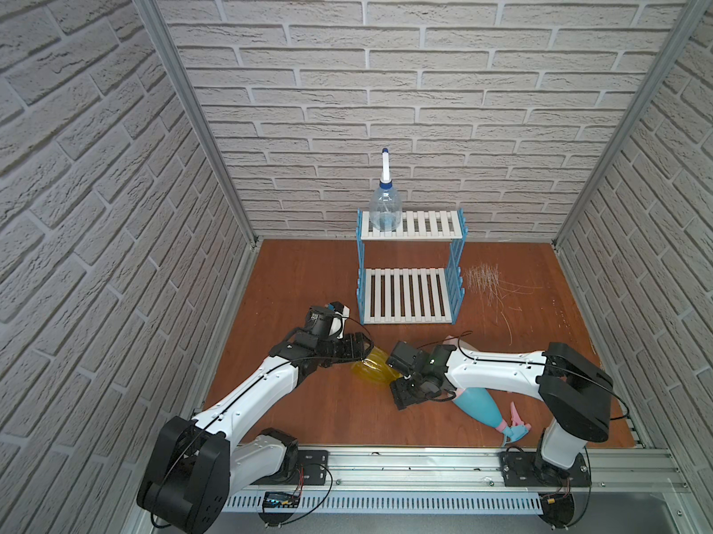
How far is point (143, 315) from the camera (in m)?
0.719
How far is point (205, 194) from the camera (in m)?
0.965
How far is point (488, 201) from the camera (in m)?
1.142
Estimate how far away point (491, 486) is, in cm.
73.5
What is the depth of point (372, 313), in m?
1.005
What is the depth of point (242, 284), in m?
1.130
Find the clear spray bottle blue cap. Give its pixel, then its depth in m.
(385, 208), 0.888 m
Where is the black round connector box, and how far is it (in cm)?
(558, 509), 71.7 cm
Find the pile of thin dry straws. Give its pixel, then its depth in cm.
(486, 277), 112.3 cm
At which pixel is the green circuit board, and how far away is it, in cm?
(272, 499), 73.5 cm
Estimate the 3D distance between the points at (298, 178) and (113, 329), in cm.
64.8
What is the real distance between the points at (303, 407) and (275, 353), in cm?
32.2
